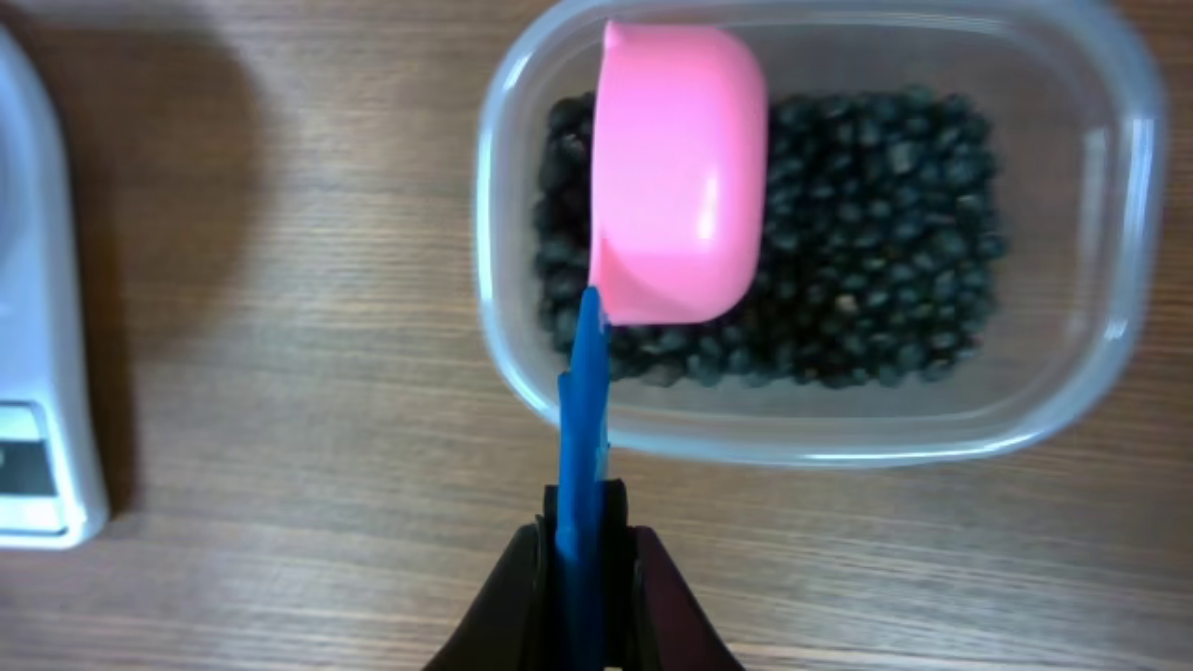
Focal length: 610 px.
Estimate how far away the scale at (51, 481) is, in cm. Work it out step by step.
True size ≈ 16.5 cm
Opposite edges: (54, 118), (54, 548)
Size in the image = 548 - 118 = 430 px
Distance = focal length · true size / size in the image = 610 · 16.5 / 430 = 23.4 cm
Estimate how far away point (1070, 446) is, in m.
0.220
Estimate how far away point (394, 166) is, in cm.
22.5
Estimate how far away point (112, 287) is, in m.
0.238
